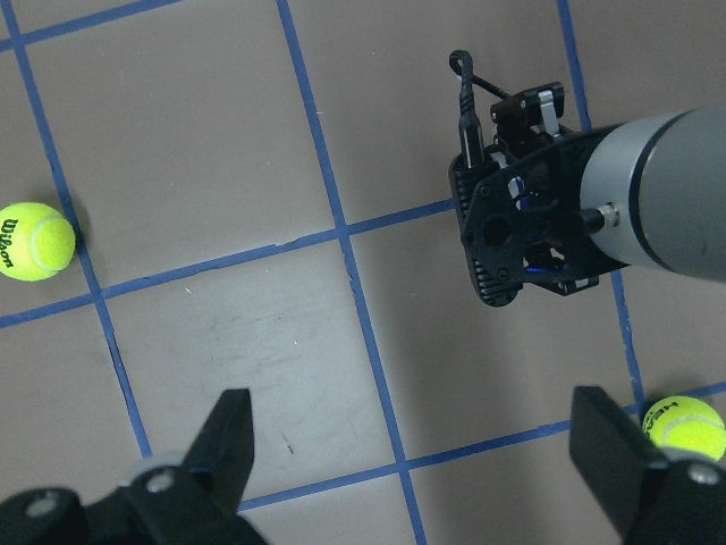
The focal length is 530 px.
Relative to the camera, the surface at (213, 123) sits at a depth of 48 cm.
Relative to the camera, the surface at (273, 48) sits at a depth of 47 cm.
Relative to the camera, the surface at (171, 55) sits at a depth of 47 cm.
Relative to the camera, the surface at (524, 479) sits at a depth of 52 cm.
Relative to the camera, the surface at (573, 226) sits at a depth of 26 cm.
